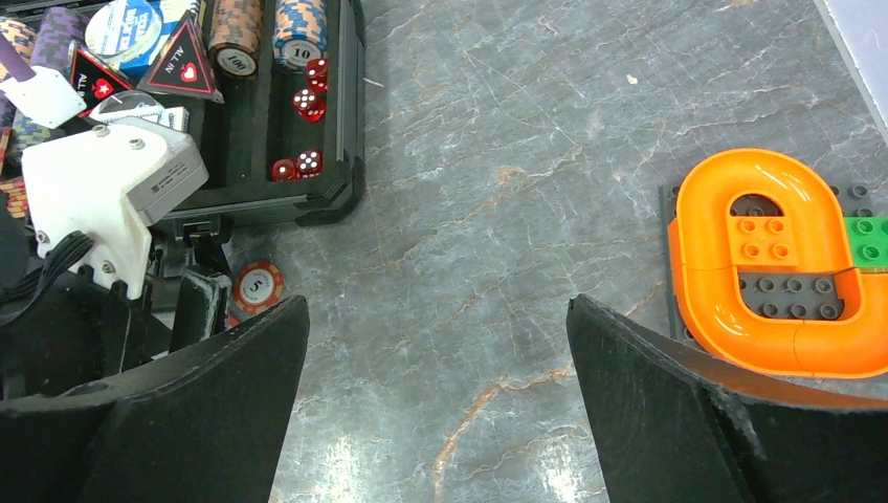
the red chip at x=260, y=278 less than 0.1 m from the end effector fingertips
no
